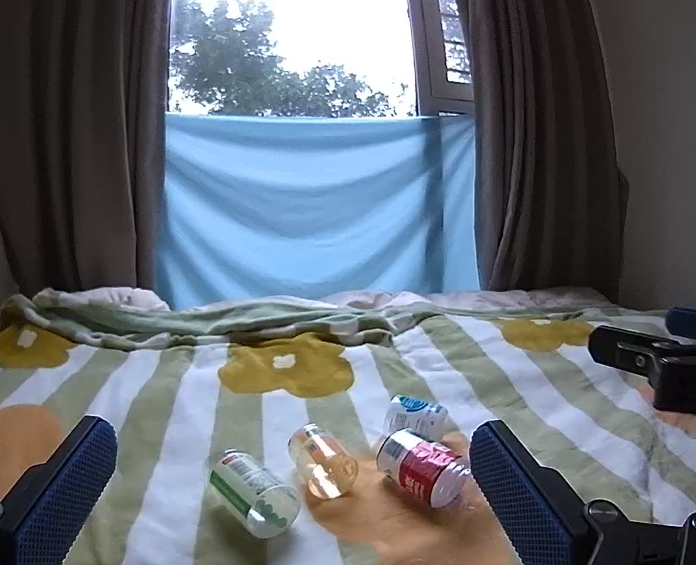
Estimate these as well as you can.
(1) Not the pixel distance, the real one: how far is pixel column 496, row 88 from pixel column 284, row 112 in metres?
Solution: 0.7 metres
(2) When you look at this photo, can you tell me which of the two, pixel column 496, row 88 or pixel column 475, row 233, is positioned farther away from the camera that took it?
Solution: Pixel column 475, row 233
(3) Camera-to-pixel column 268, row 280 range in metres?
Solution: 1.3 metres
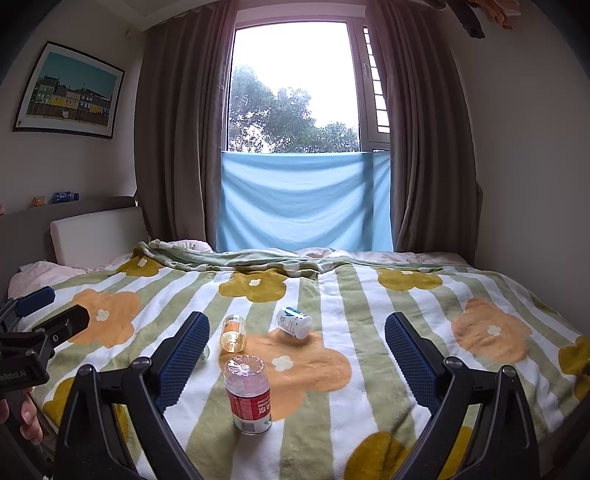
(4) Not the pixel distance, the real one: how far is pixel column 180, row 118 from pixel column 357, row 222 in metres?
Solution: 1.2 metres
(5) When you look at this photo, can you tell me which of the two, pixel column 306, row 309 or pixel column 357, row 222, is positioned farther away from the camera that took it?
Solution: Pixel column 357, row 222
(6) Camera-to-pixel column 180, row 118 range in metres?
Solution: 1.0 metres
